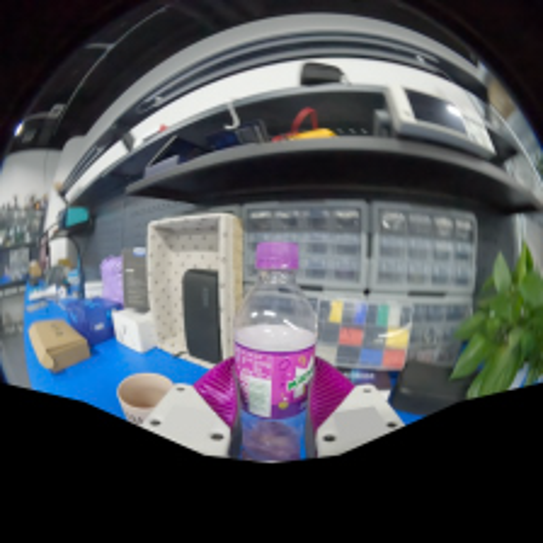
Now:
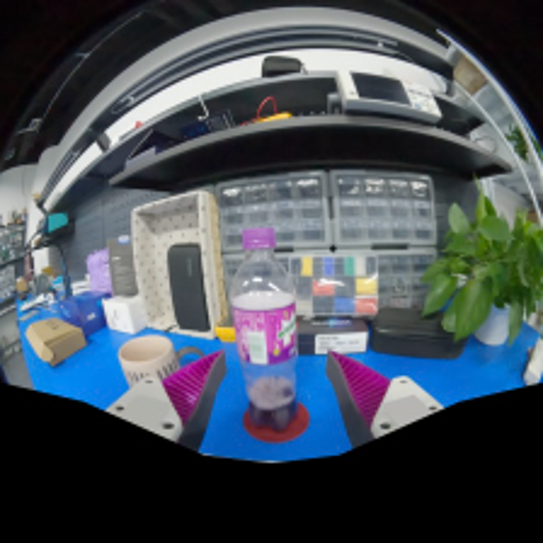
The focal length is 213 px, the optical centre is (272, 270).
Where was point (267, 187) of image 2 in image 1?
[300, 215]
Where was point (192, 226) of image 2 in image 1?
[213, 249]
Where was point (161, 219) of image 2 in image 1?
[180, 236]
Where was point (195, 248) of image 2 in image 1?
[213, 277]
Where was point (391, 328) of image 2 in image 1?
[416, 389]
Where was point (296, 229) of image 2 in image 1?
[329, 266]
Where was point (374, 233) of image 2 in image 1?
[413, 278]
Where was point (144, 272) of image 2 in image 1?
[157, 291]
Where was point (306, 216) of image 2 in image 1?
[341, 253]
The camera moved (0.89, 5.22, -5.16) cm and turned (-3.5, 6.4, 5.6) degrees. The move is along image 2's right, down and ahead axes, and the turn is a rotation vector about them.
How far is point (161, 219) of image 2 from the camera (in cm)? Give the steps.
Match in image 1: (180, 236)
Lens distortion: too large to triangulate
Estimated depth ~ 54.2 cm
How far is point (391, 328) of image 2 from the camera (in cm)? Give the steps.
Match in image 1: (416, 389)
Lens distortion: too large to triangulate
Estimated depth ~ 33.1 cm
